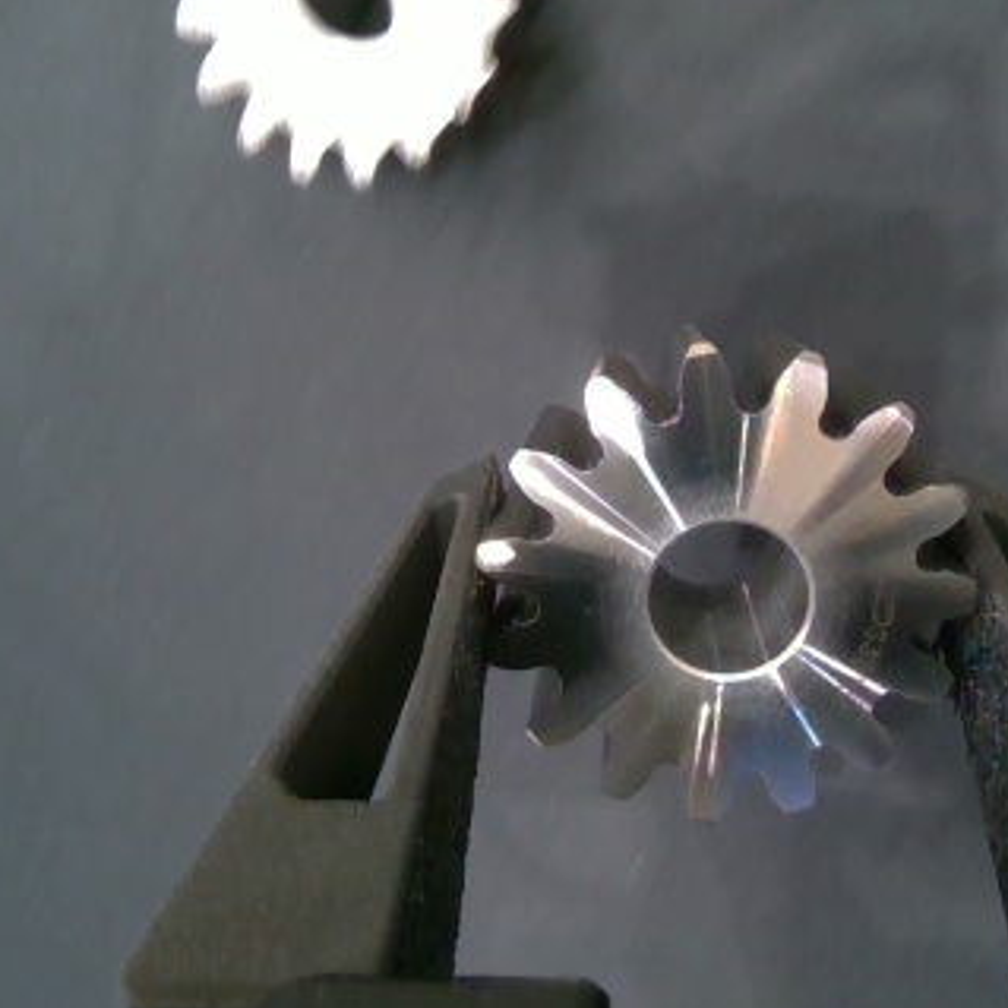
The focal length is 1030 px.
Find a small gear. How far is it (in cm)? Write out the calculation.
Position in the image: (361, 93)
Edge pixels: (200, 75), (488, 75)
Size in the image = 488 - 200 = 288 px
Actual size ≈ 4.2 cm
Distance = focal length × actual size / size in the image = 1030 × 4.2 / 288 = 15.0 cm
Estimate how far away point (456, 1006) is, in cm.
6.2
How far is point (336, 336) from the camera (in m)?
0.165
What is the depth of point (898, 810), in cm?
17.7
